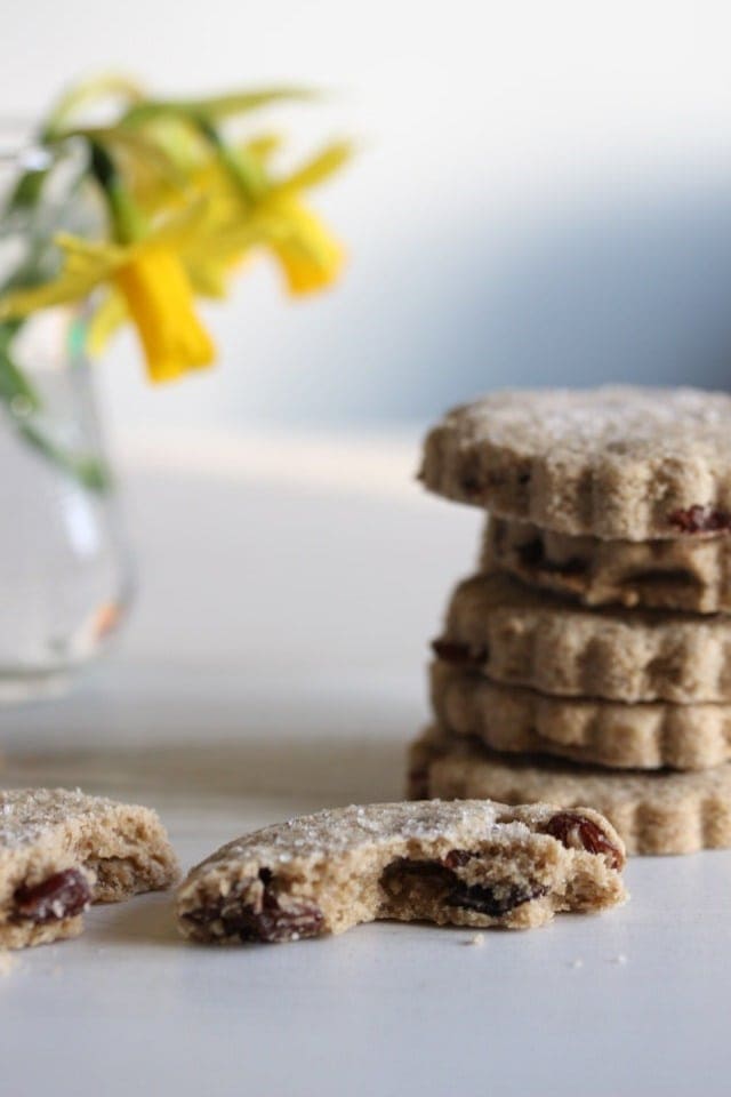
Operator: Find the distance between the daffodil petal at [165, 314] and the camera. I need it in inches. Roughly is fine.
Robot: That's 18 inches.
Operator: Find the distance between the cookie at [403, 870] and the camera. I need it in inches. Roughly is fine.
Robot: That's 15 inches.
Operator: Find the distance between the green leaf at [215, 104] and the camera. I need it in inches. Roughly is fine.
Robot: That's 18 inches.
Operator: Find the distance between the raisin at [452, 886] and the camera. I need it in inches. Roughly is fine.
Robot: That's 15 inches.
